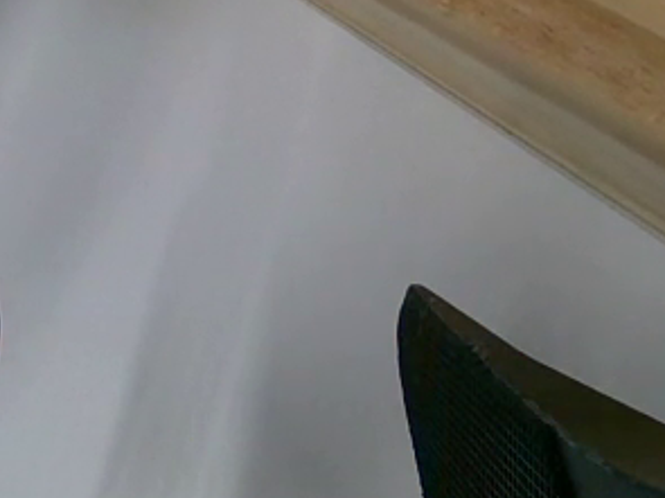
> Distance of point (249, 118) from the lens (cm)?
24.4 centimeters or so.
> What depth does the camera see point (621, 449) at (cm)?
I'd say 8.8 centimeters.
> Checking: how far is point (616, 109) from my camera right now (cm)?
About 15.7 centimeters from the camera.
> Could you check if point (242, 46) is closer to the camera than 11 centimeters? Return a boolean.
false
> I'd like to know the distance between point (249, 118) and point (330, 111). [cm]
Somewhere around 2.4 centimeters.
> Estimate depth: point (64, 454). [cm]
About 23.0 centimeters from the camera.
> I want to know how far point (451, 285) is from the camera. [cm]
Approximately 20.9 centimeters.
